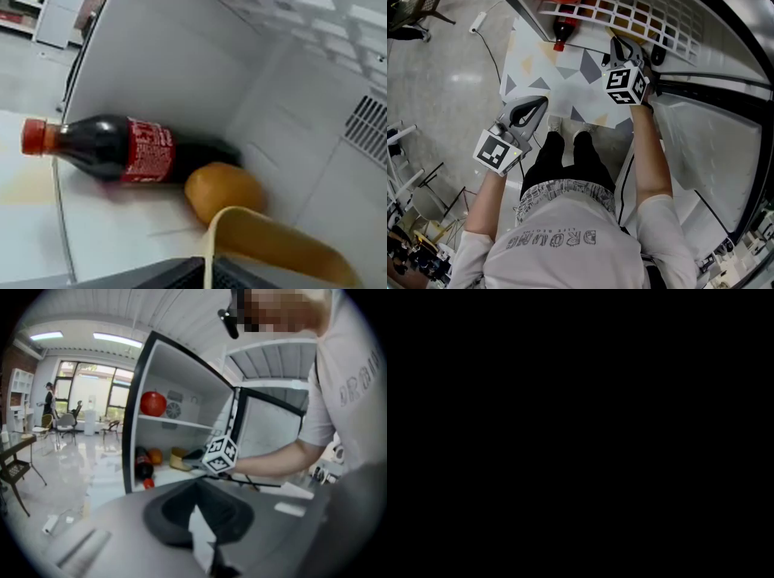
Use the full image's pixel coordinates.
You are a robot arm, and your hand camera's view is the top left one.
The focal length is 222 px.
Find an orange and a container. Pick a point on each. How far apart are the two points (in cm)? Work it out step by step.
Orange: at (222, 190), depth ≈ 20.1 cm
Container: at (285, 251), depth ≈ 16.6 cm
Difference across the image ≈ 6.7 cm
Depth difference = 20.1 - 16.6 = 3.5 cm
Straight-line distance = sqrt(difference across the image^2 + depth difference^2) = sqrt(6.7^2 + 3.5^2) = 7.6 cm
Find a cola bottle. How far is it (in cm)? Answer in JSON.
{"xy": [119, 151], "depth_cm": 18.0}
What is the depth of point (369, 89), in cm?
18.9
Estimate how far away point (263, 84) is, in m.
0.280
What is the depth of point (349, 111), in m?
0.205
